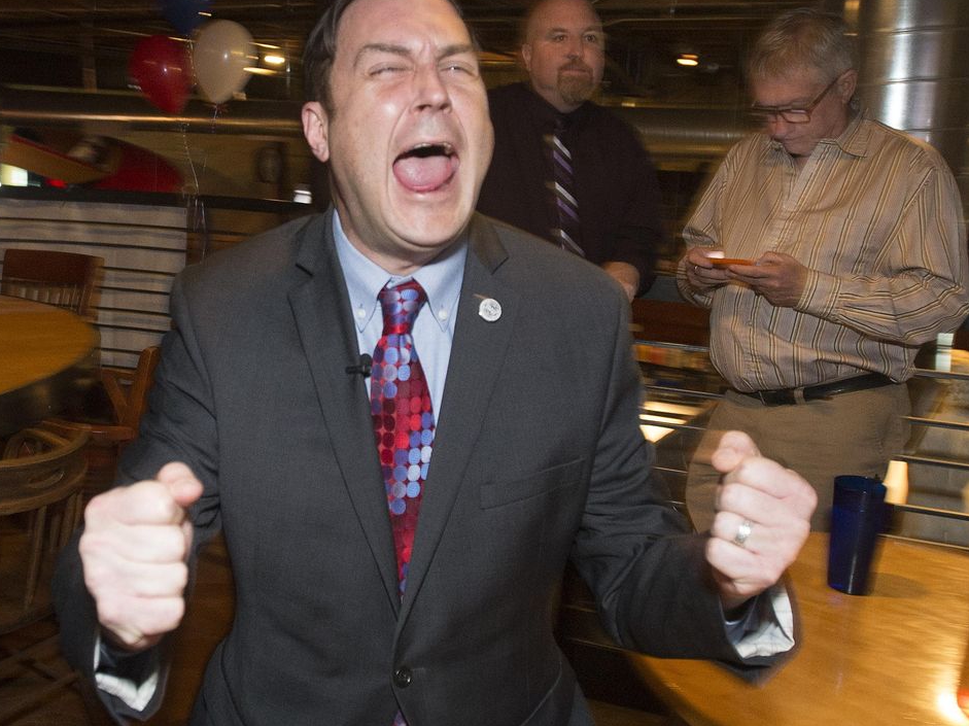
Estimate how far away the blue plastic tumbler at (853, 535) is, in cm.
142.7
